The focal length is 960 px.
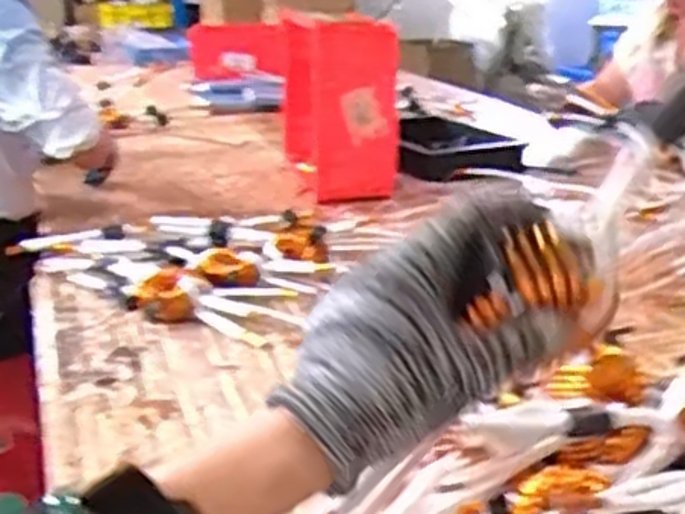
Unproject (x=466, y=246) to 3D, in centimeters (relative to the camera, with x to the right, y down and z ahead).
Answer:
(5.0, -0.4, 38.3)

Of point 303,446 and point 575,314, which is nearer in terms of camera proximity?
point 303,446

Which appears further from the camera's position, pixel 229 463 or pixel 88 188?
pixel 88 188

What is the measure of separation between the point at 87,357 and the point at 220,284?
6.72 inches

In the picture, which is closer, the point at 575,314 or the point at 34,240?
the point at 575,314

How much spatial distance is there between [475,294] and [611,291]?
62 millimetres

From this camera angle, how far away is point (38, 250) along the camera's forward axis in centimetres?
134.1

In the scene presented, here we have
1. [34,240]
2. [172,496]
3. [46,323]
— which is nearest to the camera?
[172,496]

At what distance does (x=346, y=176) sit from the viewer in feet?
5.440

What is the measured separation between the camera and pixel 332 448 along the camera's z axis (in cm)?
35.6

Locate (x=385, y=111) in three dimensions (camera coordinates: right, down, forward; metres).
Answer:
(0.076, -0.238, 1.603)

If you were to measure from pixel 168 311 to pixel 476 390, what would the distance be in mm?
808

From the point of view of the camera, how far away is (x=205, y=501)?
0.346 m

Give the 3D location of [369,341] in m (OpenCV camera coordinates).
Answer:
(0.011, 0.033, 0.367)

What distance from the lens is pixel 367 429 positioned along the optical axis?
1.169 ft

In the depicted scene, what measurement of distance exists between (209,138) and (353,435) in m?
1.857

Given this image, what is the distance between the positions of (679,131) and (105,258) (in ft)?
4.000

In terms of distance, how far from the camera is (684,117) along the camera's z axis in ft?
6.267

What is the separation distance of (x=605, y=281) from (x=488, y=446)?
0.182 m

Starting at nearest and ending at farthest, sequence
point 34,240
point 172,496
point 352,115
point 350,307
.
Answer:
point 172,496 → point 350,307 → point 34,240 → point 352,115

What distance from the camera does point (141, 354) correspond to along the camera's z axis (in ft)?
3.471

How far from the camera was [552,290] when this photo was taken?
1.279 ft

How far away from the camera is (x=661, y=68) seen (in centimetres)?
202.4
